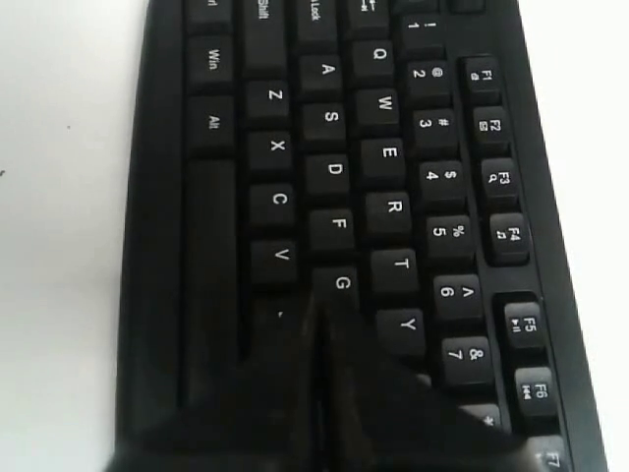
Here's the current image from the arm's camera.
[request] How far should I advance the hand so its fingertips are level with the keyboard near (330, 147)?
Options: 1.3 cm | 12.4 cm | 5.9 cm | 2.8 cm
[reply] 5.9 cm
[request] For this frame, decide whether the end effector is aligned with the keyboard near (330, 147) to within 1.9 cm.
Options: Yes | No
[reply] No
